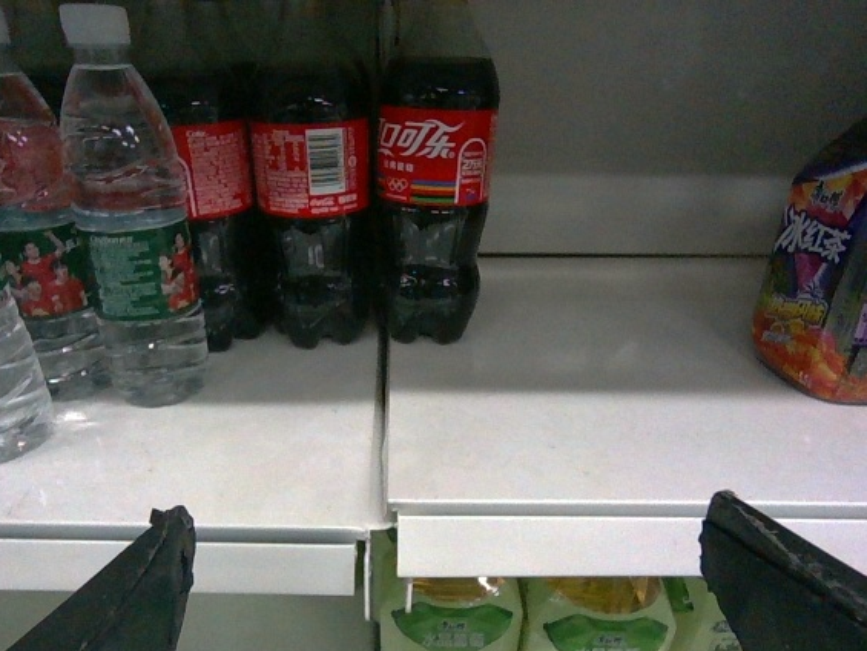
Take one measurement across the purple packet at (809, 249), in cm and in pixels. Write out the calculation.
True span ≈ 14.2 cm
Edge pixels: (809, 161), (809, 395)
Span in the image = 395 − 161 = 234 px
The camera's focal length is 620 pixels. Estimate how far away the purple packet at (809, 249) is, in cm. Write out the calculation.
Distance = focal length × true span ÷ span in the image = 620 × 14.2 ÷ 234 = 37.6 cm
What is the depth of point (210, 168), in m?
0.386
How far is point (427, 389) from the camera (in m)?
0.394
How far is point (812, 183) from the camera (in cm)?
35.8
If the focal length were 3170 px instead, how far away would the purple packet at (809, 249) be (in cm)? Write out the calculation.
Distance = focal length × true span ÷ span in the image = 3170 × 14.2 ÷ 234 = 192.4 cm
